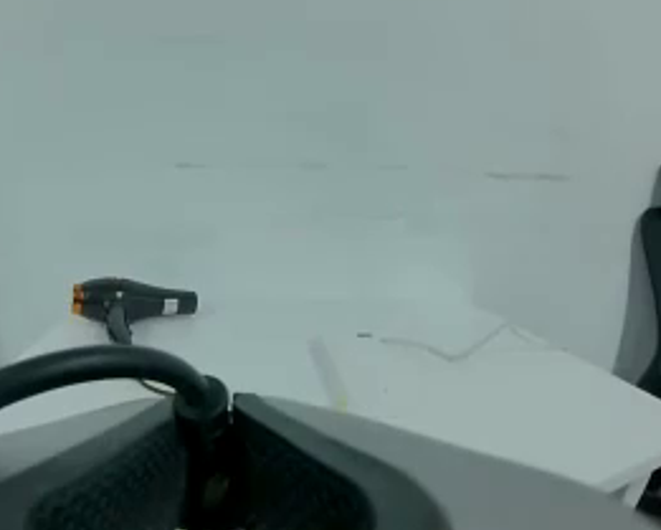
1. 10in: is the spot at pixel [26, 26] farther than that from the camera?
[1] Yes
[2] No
[1]
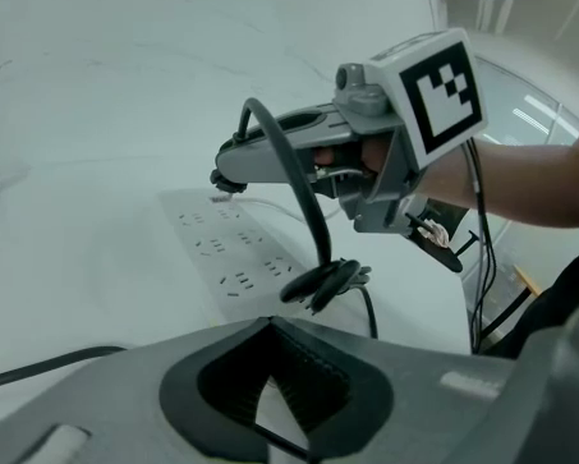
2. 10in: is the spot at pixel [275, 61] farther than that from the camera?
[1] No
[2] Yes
[2]
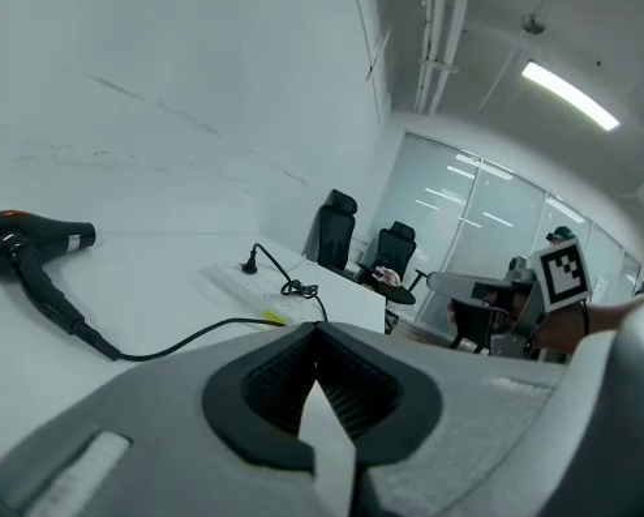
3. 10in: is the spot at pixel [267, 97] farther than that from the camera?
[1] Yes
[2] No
[1]
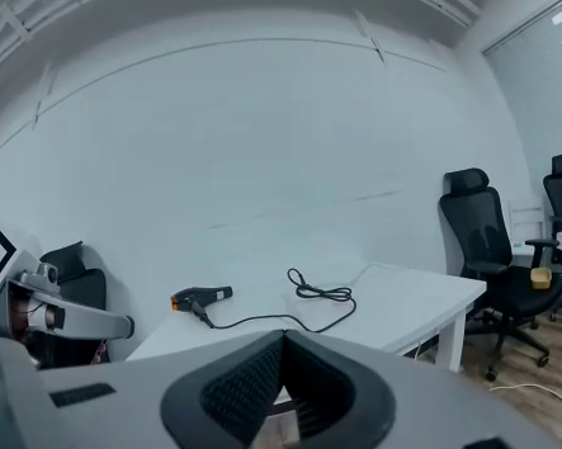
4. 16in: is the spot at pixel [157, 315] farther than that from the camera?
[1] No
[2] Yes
[2]
